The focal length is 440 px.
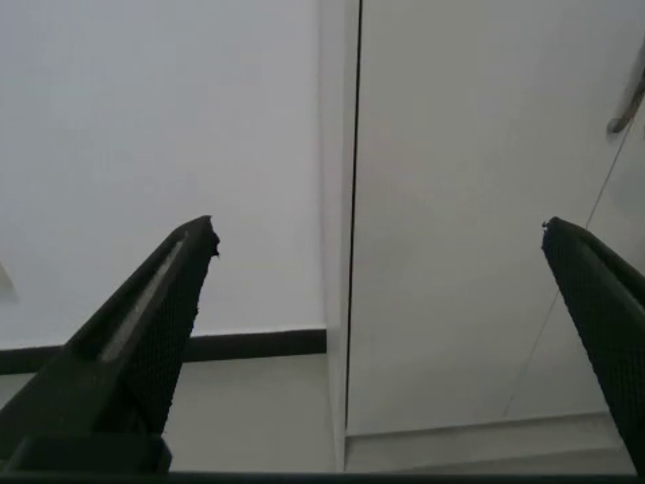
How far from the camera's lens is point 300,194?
66.4 cm

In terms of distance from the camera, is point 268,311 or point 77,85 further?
point 268,311

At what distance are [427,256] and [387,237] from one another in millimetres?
50

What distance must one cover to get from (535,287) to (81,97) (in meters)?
0.598

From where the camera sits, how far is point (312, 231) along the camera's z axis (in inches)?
27.67

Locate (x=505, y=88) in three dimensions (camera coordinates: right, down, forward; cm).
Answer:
(14.1, -11.9, 32.9)

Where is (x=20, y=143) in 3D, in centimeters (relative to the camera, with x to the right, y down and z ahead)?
(-40.1, -13.1, 59.5)

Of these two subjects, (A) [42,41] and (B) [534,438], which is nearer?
(A) [42,41]

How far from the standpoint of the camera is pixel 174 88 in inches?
22.62

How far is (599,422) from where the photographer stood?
0.747 m

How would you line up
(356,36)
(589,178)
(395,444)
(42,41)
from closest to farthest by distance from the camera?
(356,36) → (589,178) → (42,41) → (395,444)

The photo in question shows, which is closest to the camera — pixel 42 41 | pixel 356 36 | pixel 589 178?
pixel 356 36

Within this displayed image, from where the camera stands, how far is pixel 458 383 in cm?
55.8

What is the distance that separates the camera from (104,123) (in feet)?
1.935

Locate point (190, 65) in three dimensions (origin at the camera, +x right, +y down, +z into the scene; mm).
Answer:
(-168, -225, 562)

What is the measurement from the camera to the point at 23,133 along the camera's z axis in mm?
590

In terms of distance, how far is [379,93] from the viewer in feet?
1.051

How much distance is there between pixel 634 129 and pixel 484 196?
13.8cm

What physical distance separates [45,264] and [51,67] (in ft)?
1.009

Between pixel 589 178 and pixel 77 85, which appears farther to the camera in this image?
pixel 77 85

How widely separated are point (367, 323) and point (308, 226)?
266 millimetres

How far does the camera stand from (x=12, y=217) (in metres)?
0.652

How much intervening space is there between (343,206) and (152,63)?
0.353m
